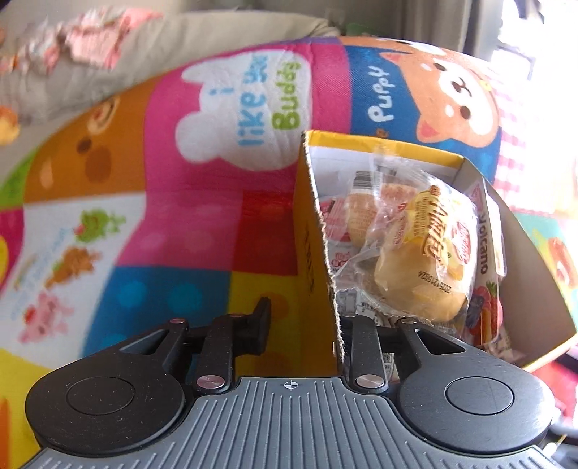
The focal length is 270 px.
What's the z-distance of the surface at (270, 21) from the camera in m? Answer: 0.622
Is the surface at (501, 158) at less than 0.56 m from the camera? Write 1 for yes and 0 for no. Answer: 1
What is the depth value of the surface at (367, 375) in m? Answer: 0.062
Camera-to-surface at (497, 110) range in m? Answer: 0.230
